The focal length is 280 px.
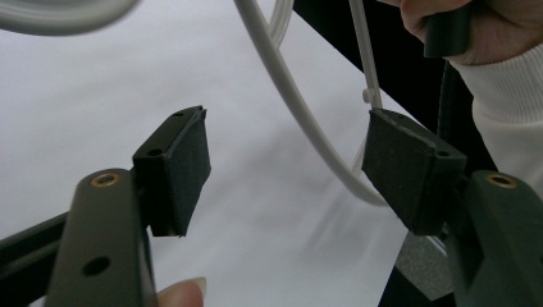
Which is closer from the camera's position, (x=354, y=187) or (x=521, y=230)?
(x=521, y=230)

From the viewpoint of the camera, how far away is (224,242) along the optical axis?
220mm

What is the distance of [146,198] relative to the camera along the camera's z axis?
0.262 ft

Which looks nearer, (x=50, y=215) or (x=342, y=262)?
(x=50, y=215)

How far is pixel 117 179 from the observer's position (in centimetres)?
7.5

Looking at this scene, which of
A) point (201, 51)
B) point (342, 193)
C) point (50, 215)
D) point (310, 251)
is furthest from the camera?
point (201, 51)

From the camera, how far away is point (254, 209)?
0.248 metres

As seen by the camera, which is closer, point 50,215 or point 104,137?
point 50,215

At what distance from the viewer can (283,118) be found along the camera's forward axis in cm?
33.2

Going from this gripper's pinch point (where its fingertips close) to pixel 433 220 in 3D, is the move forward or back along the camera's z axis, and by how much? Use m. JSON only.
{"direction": "back", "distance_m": 0.022}

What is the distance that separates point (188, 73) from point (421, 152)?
10.82 inches

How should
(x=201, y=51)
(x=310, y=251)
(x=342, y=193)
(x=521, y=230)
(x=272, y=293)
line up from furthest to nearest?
(x=201, y=51) > (x=342, y=193) > (x=310, y=251) > (x=272, y=293) > (x=521, y=230)

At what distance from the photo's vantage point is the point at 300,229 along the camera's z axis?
0.258m

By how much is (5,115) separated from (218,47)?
226 millimetres

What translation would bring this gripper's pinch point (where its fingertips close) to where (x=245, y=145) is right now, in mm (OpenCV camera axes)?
(-32, -4, 176)

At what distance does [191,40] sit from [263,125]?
14.4 cm

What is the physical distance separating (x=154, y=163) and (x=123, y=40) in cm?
27.8

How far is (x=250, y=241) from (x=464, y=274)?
18.0 centimetres

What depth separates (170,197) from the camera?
82 millimetres

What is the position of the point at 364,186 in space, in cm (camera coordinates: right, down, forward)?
(10.6, 3.7, 31.9)

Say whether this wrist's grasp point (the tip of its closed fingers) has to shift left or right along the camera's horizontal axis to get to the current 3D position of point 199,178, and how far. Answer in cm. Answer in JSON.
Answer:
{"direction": "left", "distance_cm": 3.2}

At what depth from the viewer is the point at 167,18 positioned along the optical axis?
0.344 m

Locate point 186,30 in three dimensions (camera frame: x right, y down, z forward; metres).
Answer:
(-0.107, -0.155, 0.347)

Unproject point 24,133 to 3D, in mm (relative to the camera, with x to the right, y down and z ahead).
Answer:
(-180, -15, 201)

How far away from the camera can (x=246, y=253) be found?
0.223m

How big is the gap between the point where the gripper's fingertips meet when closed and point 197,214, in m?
0.143

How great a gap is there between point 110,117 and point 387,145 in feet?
0.745
